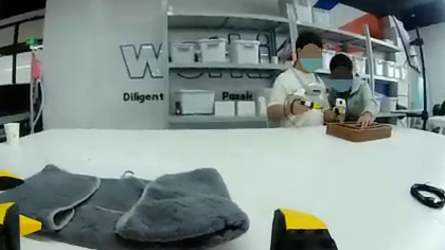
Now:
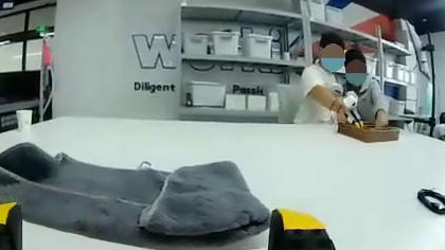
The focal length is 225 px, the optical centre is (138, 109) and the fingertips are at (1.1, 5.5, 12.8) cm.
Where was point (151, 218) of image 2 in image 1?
[125, 225]
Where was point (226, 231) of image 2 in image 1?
[200, 237]
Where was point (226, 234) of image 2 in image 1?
[201, 240]
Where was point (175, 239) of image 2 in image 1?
[149, 246]
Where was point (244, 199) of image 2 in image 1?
[221, 205]
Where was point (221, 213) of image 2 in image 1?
[196, 219]
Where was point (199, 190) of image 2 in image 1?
[177, 196]
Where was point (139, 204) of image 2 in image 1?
[116, 212]
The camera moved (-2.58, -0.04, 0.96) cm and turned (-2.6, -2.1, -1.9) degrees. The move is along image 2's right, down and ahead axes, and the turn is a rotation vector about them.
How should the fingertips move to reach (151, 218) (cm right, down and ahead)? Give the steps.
Match in image 1: (125, 225)
Lens distortion: too large to triangulate
Depth ~ 24.9 cm
Right of the camera ~ 1.6 cm
Down from the camera ~ 13.2 cm
Offset = (right, down, depth) - fingertips = (1.6, 13.2, 24.9) - (1.1, 5.5, 12.8) = (0.5, 7.7, 12.1) cm
Would the fingertips close on that exact spot? no
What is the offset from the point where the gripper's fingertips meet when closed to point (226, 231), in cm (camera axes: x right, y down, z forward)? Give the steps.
Match in image 1: (200, 237)
Lens distortion: too large to triangulate
Depth ~ 23.1 cm
Right of the camera ~ 10.7 cm
Down from the camera ~ 15.0 cm
Offset = (right, down, depth) - fingertips = (10.7, 15.0, 23.1) - (1.1, 5.5, 12.8) = (9.6, 9.5, 10.3) cm
Would the fingertips close on that exact spot? no
